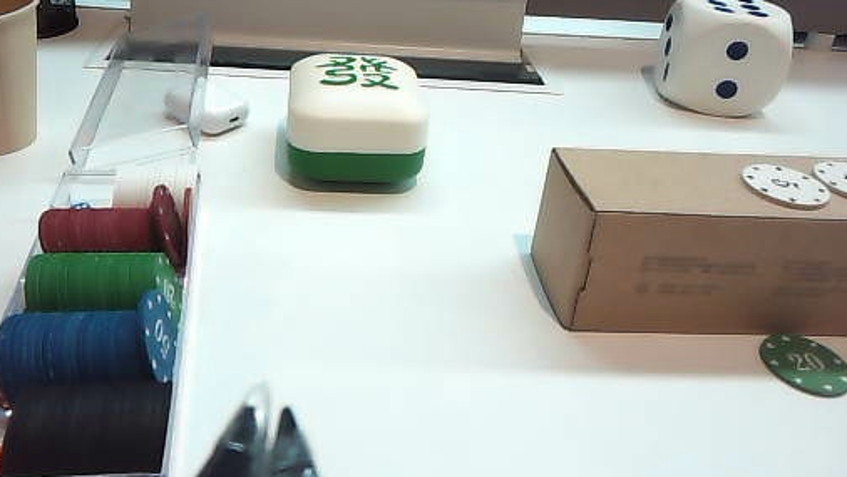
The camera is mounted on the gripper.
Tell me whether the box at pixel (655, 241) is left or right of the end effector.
right
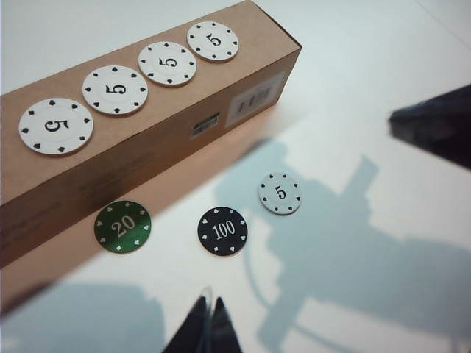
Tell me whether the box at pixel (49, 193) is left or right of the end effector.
left
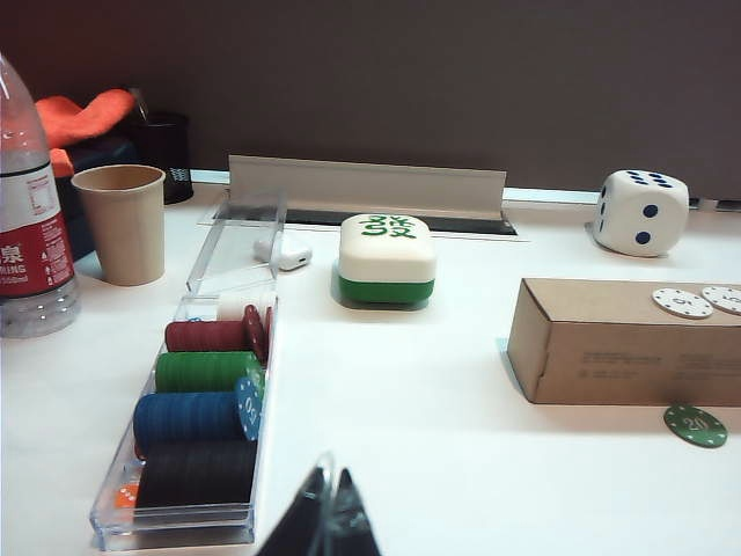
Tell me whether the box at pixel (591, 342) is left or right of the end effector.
right
